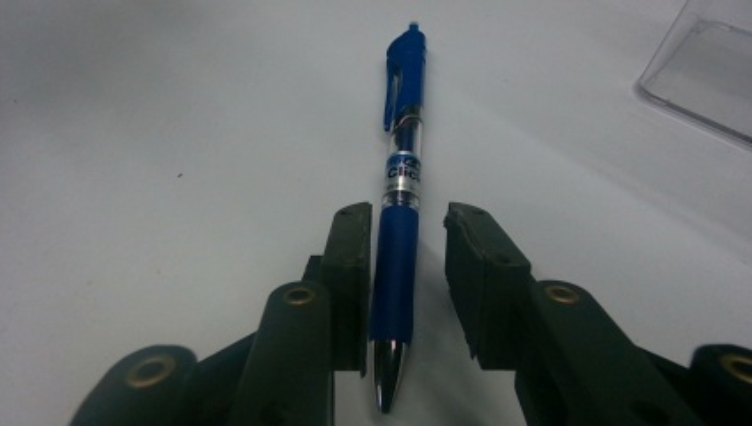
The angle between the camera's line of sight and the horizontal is 59 deg.
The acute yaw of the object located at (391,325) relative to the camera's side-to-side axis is 86 deg.
